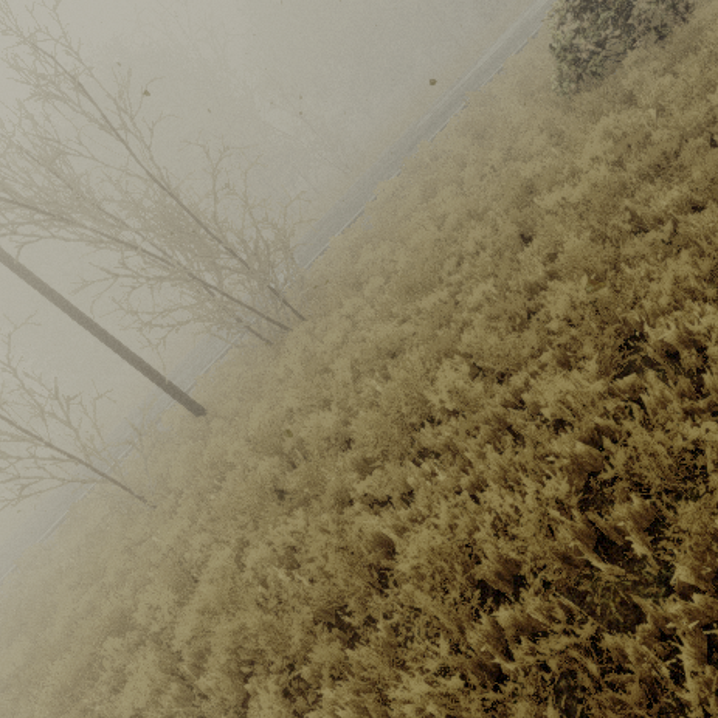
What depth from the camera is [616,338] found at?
4983 mm

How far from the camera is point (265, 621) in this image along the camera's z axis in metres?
5.04

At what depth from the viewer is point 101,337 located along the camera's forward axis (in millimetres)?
11577

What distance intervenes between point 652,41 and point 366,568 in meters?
10.4

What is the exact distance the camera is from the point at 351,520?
5.42m

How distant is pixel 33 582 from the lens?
13963 mm

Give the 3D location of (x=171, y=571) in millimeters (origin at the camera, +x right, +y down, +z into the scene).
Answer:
(-2804, 3145, 7720)

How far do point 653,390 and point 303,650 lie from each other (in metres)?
4.12

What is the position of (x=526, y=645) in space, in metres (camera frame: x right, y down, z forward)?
(1.14, 1.93, 3.51)

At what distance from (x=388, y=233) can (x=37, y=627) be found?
1162 cm

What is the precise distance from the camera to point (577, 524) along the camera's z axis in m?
3.68

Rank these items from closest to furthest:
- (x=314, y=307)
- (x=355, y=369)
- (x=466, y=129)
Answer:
1. (x=355, y=369)
2. (x=314, y=307)
3. (x=466, y=129)

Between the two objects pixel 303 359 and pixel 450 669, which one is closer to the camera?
pixel 450 669

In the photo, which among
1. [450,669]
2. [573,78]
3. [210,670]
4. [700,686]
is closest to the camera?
[700,686]

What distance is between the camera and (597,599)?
3514 millimetres

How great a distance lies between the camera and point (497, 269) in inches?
290

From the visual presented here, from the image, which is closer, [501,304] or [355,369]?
[501,304]

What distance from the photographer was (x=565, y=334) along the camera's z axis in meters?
5.12

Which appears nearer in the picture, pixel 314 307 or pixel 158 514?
pixel 158 514

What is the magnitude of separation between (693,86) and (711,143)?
1010mm
